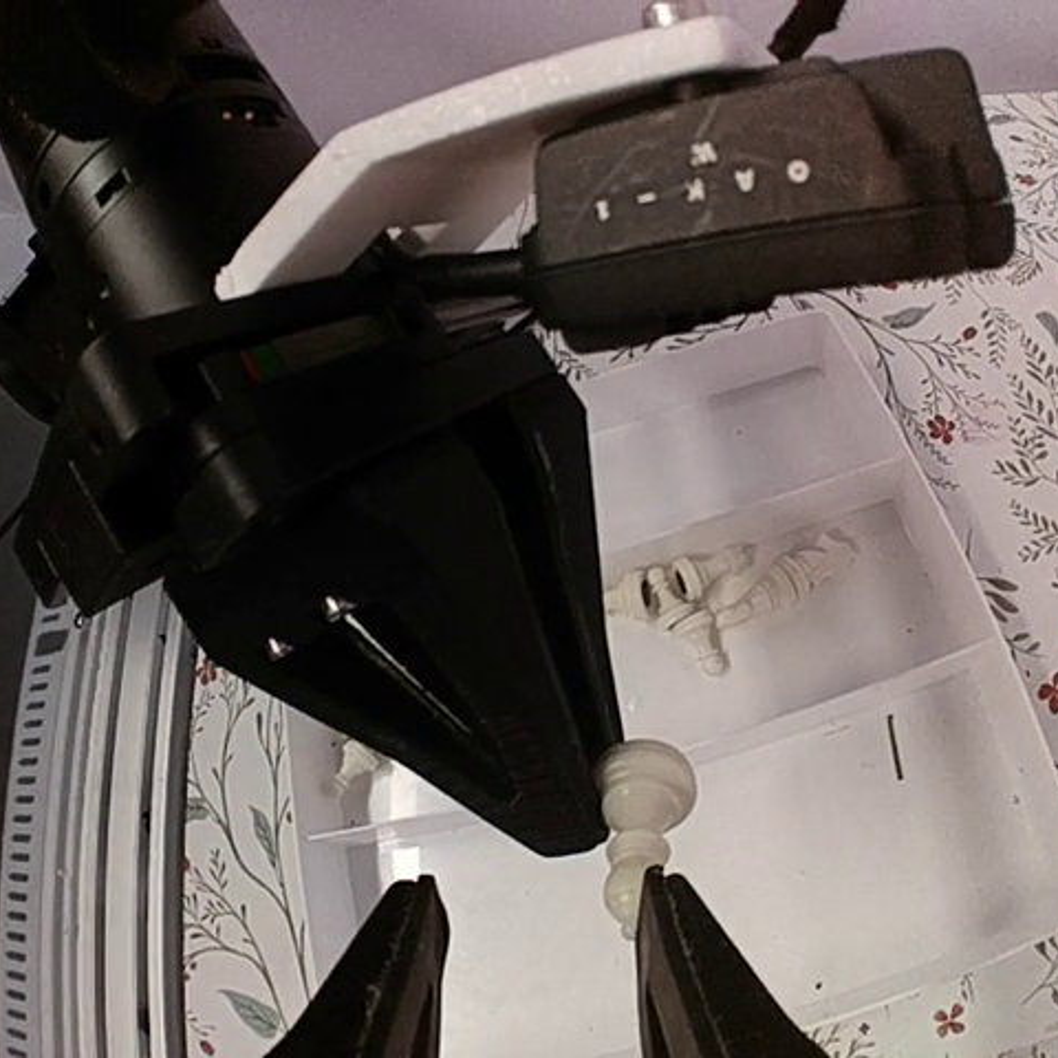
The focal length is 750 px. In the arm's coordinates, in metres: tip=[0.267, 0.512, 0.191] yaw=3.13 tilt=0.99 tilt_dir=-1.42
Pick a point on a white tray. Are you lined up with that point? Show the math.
White tray: at (867, 876)
Spot straight below the gripper: (659, 912)
Offset right in the image ≈ 0.076 m
Offset up in the image ≈ 0.003 m
Image right, in the arm's axes = (cos(yaw), sin(yaw)) = (cos(3.13), sin(3.13)) = (-1.000, 0.012)
Image up, in the arm's axes = (-sin(yaw), cos(yaw)) = (-0.012, -1.000)
Move = offset right × image right + offset up × image up = 0.076 × (-1.000, 0.012) + 0.003 × (-0.012, -1.000) = (-0.076, -0.002) m
New position = tip + move = (0.267, 0.512) + (-0.076, -0.002) = (0.191, 0.510) m
Length of the move = √((-0.076)² + (-0.002)²) = 0.076 m
Lined up (within 0.02 m)? 0.076 ≥ 0.02, so no
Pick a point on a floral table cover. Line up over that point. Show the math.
Floral table cover: at (1054, 386)
Spot straight below the gripper: (659, 912)
Offset right in the image ≈ 0.218 m
Offset up in the image ≈ 0.198 m
Image right, in the arm's axes = (cos(yaw), sin(yaw)) = (cos(3.13), sin(3.13)) = (-1.000, 0.012)
Image up, in the arm's axes = (-sin(yaw), cos(yaw)) = (-0.012, -1.000)
Move = offset right × image right + offset up × image up = 0.218 × (-1.000, 0.012) + 0.198 × (-0.012, -1.000) = (-0.220, -0.195) m
New position = tip + move = (0.267, 0.512) + (-0.220, -0.195) = (0.047, 0.317) m
Length of the move = √((-0.220)² + (-0.195)²) = 0.294 m
Lined up to begin with (within 0.02 m)? 0.294 ≥ 0.02, so no
